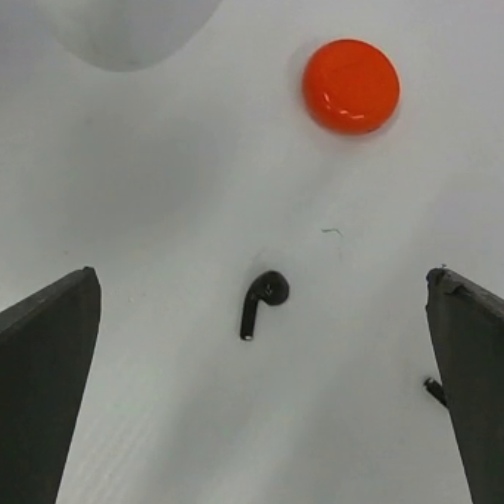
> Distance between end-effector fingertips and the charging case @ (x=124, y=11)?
The straight-line distance between the gripper tips and the charging case @ (x=124, y=11) is 7.7 centimetres.
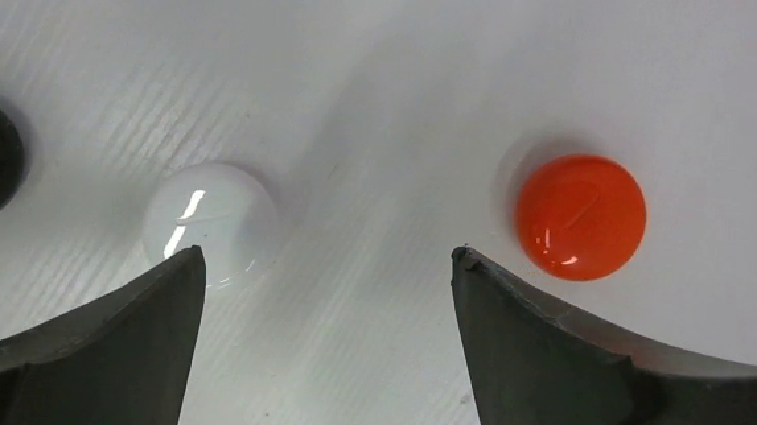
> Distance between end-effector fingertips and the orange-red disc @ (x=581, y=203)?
The straight-line distance between the gripper tips and the orange-red disc @ (x=581, y=203) is 10.2 centimetres.
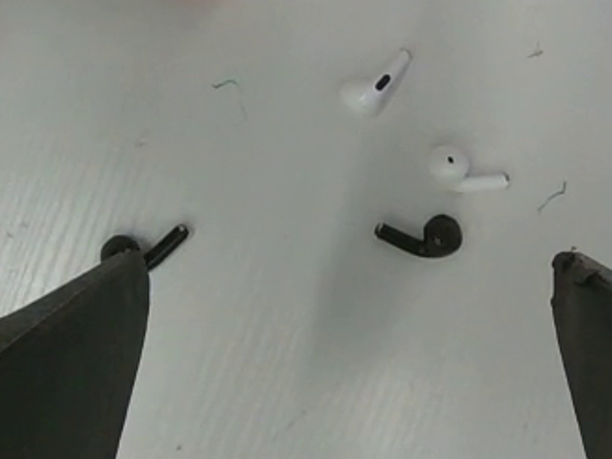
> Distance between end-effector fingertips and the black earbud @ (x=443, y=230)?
The straight-line distance between the gripper tips and the black earbud @ (x=443, y=230) is 13.2 centimetres.
